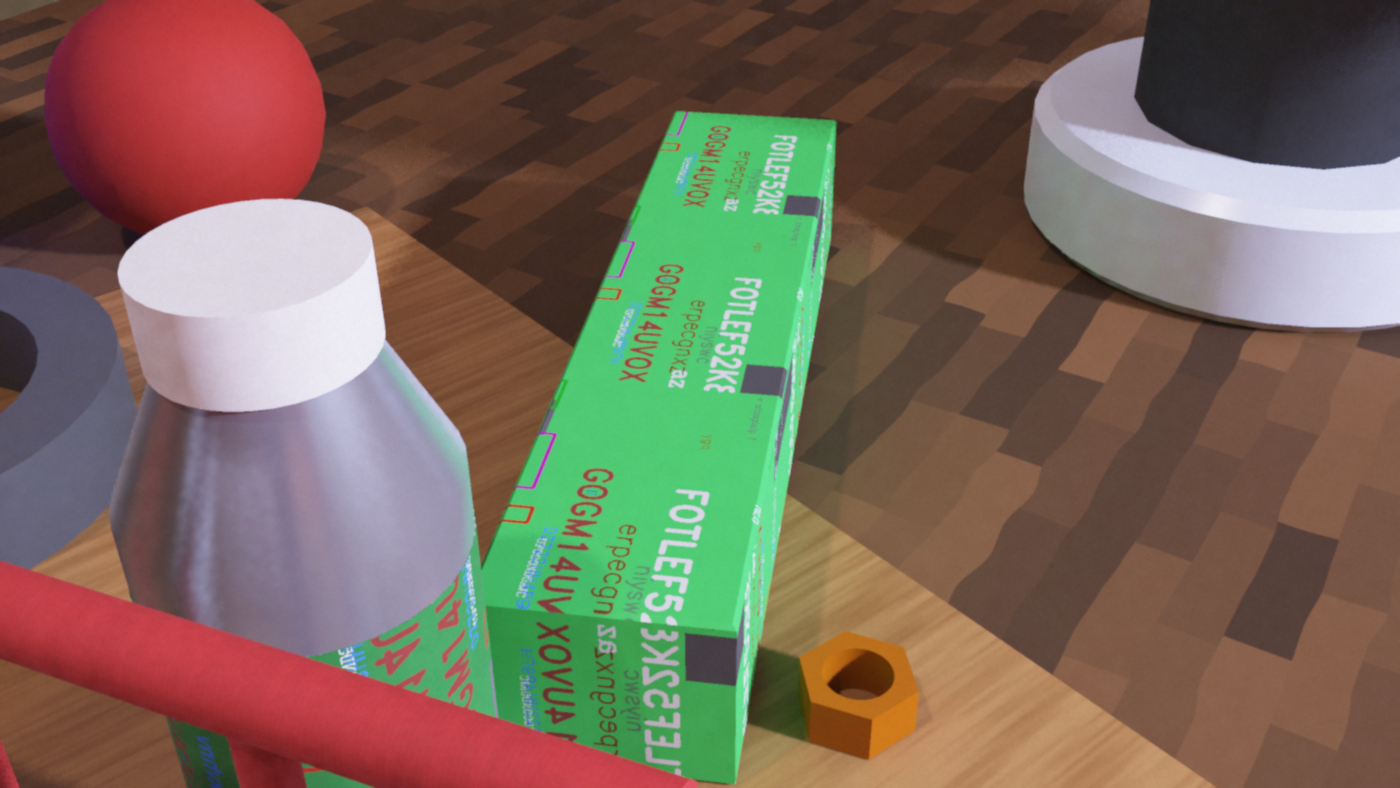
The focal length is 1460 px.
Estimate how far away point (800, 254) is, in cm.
33.3
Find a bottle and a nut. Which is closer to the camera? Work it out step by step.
Bottle: at (293, 464), depth ≈ 17.7 cm
Nut: at (860, 672), depth ≈ 26.8 cm
Depths: 17.7 < 26.8
Closer: bottle
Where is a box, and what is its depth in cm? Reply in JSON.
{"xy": [669, 457], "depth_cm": 26.9}
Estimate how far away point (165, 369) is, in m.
0.173
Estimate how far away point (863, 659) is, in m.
0.266
